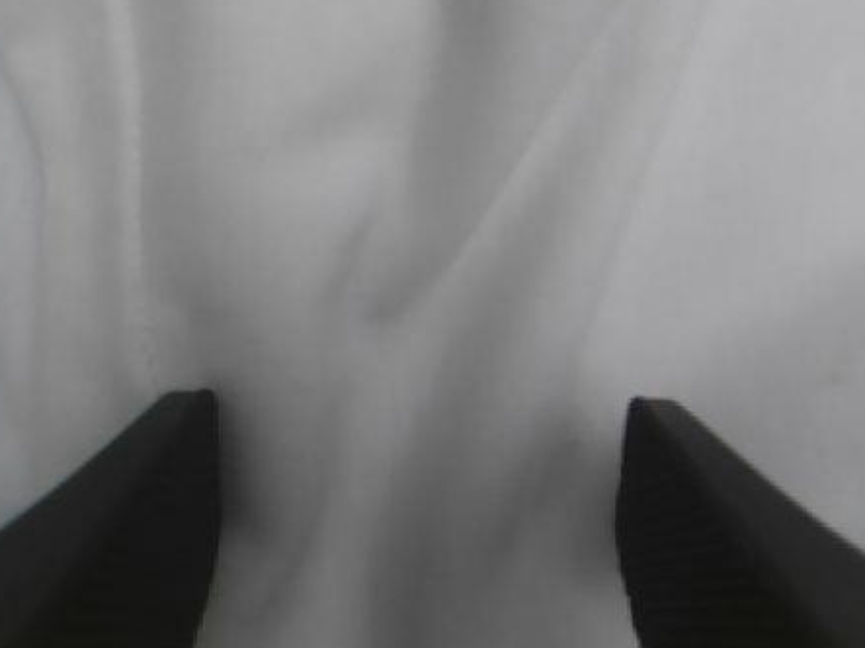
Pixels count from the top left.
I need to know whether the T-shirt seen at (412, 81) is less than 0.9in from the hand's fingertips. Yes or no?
no
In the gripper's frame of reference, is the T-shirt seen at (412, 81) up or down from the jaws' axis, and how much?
1.8in up
